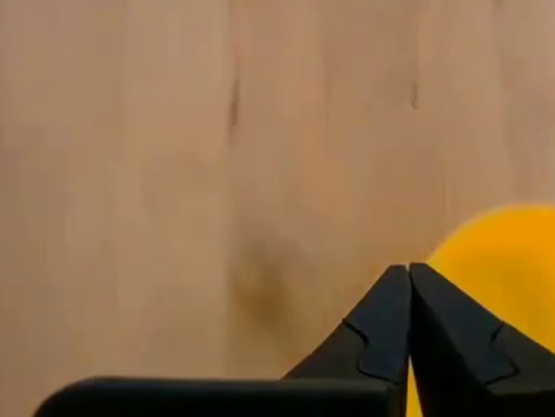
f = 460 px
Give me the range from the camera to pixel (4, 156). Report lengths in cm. 20.9 cm
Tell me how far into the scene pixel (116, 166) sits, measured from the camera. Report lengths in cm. 21.2 cm
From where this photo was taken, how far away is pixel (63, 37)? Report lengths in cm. 22.2 cm
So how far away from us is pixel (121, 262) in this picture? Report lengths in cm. 20.3 cm
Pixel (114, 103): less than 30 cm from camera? yes
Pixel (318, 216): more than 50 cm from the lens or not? no
